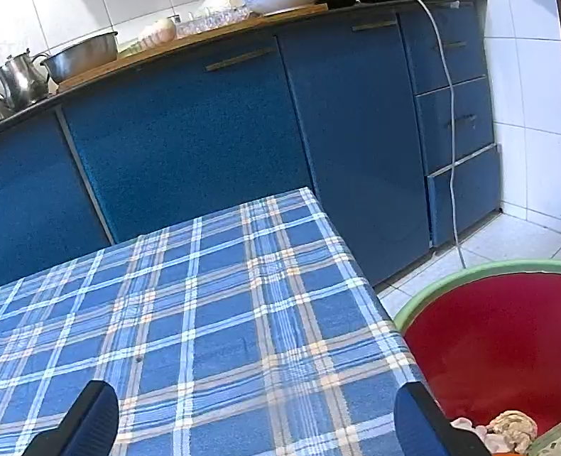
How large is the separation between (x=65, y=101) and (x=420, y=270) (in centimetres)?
107.1

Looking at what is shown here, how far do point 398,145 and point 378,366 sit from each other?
933 millimetres

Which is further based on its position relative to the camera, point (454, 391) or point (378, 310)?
point (454, 391)

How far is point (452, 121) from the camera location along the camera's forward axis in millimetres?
1212

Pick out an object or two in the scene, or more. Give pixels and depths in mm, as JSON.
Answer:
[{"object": "printed paper packet", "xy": [560, 452], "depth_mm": 365}]

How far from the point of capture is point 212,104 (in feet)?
2.74

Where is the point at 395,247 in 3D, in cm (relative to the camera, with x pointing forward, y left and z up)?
(122.4, -33.1, -5.2)

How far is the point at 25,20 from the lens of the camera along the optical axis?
0.98m

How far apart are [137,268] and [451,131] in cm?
104.4

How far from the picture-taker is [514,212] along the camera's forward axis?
1417mm

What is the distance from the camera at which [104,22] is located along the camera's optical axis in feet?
3.64

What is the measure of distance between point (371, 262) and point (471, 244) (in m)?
0.41

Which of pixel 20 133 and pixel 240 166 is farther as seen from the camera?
pixel 240 166

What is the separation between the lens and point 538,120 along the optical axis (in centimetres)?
119.1

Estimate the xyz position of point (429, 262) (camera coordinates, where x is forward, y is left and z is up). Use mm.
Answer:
(1319, -472, -102)

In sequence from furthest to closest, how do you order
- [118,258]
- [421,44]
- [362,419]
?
1. [421,44]
2. [118,258]
3. [362,419]

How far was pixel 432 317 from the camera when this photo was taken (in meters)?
0.37

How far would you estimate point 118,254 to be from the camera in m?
0.57
